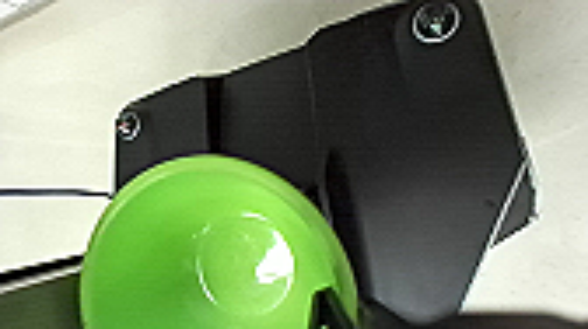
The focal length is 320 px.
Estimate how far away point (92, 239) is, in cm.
16.3
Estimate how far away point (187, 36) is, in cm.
90.3
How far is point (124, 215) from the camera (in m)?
0.162
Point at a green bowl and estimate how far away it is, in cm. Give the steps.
Position in the image: (215, 253)
Edge pixels: (92, 241), (334, 241)
Size in pixels = 334 - 92 = 242 px
Real size ~ 12.2 cm
Distance from the camera = focal length * real size / size in pixels = 320 * 12.2 / 242 = 16.1 cm
